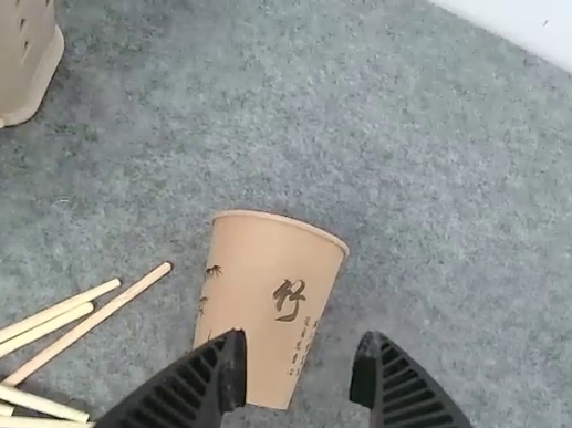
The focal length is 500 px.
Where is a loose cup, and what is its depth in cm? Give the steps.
Location: (270, 304)
Opposite edges: (203, 285), (315, 328)
Apparent span = sqrt((315 - 203)^2 + (328 - 285)^2) = 120 px
True span ≈ 6.0 cm
Distance from the camera = focal length * true span / apparent span = 500 * 6.0 / 120 = 25.0 cm
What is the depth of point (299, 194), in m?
0.32
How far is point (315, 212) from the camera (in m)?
0.33
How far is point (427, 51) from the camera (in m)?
0.39
